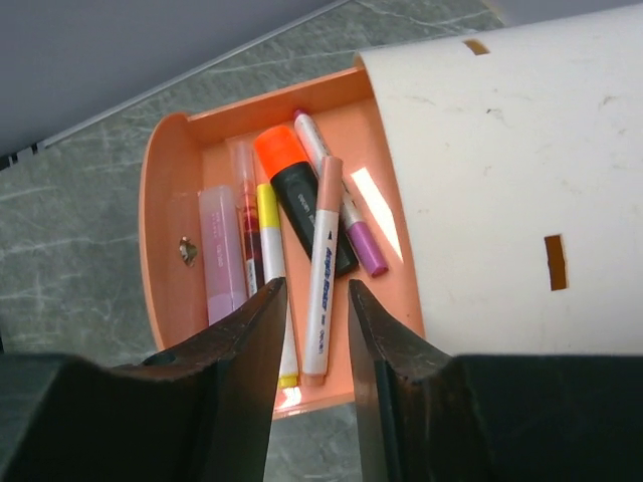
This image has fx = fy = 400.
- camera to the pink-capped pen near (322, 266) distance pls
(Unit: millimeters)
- 214 millimeters
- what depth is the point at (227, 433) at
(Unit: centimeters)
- 6.8 centimeters
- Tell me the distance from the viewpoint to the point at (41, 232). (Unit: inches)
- 18.7 inches
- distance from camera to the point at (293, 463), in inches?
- 14.0 inches
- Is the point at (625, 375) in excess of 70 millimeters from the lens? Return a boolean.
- False
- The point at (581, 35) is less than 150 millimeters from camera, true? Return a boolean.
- False
